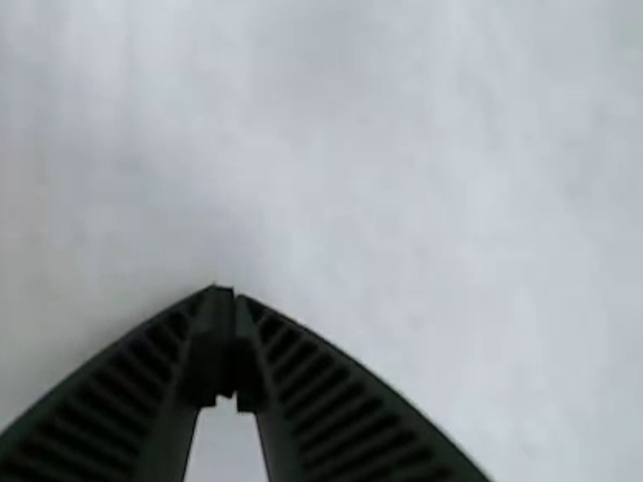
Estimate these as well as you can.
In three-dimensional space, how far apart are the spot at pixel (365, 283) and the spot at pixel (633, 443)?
Around 2.1 inches.
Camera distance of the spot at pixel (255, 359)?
Around 4.3 inches.
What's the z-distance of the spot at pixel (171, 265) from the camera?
Around 5.0 inches.
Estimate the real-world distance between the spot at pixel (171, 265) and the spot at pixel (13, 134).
Around 1.3 inches.
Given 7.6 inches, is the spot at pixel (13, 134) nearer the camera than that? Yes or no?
Yes.
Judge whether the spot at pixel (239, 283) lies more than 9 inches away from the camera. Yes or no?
No.
